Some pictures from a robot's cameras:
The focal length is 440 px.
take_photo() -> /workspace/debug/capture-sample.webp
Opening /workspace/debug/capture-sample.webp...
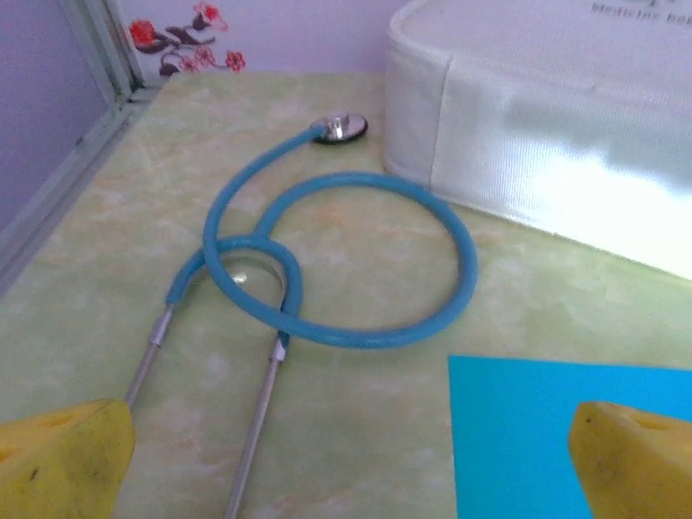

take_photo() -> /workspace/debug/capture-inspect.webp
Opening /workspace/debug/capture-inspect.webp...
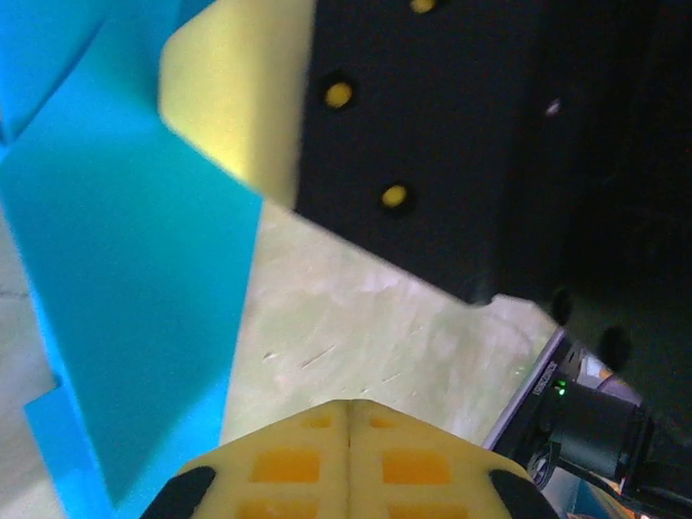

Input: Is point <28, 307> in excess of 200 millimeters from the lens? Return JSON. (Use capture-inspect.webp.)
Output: {"result": false}
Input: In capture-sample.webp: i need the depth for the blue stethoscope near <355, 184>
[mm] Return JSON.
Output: {"result_mm": 296}
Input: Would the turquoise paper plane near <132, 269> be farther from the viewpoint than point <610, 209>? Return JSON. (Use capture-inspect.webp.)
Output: {"result": true}
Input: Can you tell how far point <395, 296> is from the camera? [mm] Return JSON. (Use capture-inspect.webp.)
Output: {"result_mm": 167}
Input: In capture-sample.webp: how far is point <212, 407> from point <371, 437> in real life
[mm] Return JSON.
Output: {"result_mm": 71}
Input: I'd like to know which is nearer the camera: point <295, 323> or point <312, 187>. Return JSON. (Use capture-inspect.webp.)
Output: {"result": "point <312, 187>"}
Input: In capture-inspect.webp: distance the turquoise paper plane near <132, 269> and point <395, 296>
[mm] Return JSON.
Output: {"result_mm": 101}
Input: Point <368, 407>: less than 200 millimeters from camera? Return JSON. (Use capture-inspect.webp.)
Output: {"result": true}
